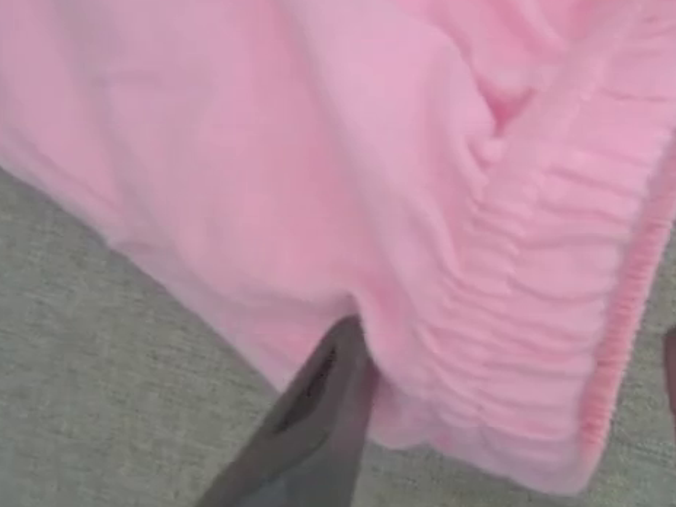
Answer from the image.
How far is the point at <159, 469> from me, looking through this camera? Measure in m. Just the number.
0.168
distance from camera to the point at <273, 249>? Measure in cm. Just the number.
13.2
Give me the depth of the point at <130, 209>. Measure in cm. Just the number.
15.6
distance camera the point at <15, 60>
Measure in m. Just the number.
0.172
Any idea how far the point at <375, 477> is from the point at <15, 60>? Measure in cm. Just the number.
11.8
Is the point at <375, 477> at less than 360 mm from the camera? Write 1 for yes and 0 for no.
1
